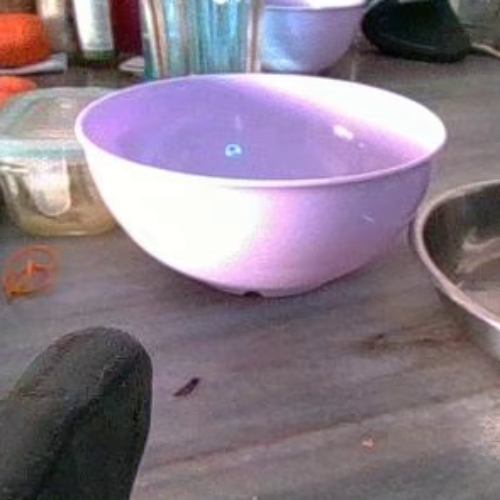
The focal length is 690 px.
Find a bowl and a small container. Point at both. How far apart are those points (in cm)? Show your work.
Bowl: pixel (261, 183), depth ≈ 20.3 cm
Small container: pixel (33, 153), depth ≈ 27.9 cm
Difference across the image ≈ 10.5 cm
Depth difference = 27.9 − 20.3 = 7.6 cm
Distance = √(difference across the image² + depth difference²) = √(10.5² + 7.6²) = 13.0 cm
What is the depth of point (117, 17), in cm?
57.9
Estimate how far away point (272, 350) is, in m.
0.238
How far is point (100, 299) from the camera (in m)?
0.262
